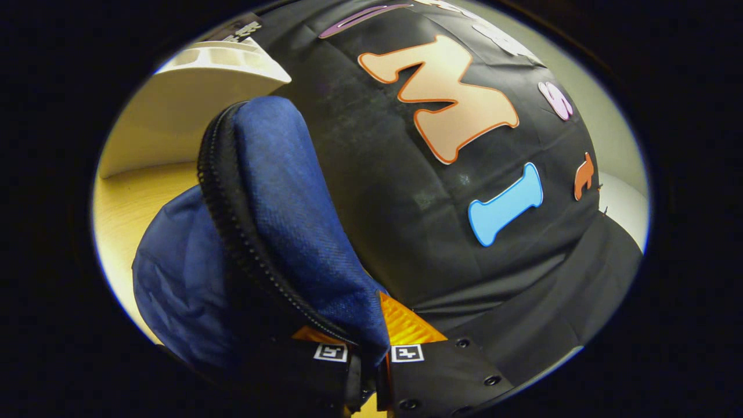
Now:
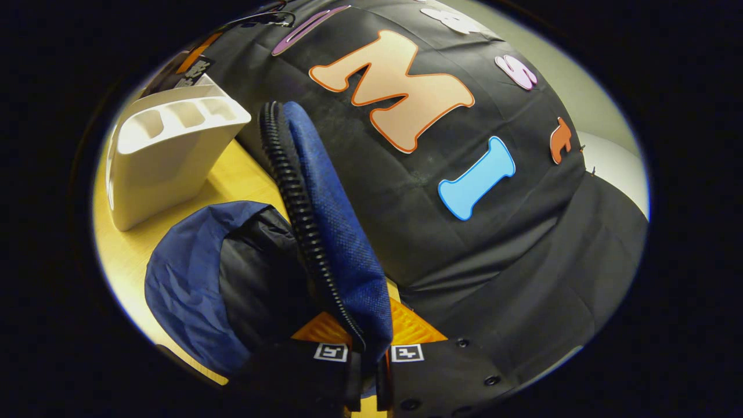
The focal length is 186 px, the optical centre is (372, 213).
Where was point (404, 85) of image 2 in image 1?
[455, 92]
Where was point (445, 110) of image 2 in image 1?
[490, 126]
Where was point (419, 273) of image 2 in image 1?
[427, 294]
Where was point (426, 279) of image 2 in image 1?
[431, 302]
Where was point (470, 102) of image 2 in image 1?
[515, 123]
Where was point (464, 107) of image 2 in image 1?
[508, 126]
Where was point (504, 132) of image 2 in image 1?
[539, 159]
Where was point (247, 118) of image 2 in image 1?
[287, 79]
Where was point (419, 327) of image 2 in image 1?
on the gripper
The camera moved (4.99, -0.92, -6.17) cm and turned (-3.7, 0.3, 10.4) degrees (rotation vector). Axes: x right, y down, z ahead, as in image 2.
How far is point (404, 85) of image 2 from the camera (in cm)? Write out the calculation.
Same point in image 1: (455, 92)
Lens distortion: too large to triangulate
Depth by eye ~ 35.1 cm
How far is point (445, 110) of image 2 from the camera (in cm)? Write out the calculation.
Same point in image 1: (490, 126)
Lens distortion: too large to triangulate
Depth by eye ~ 37.9 cm
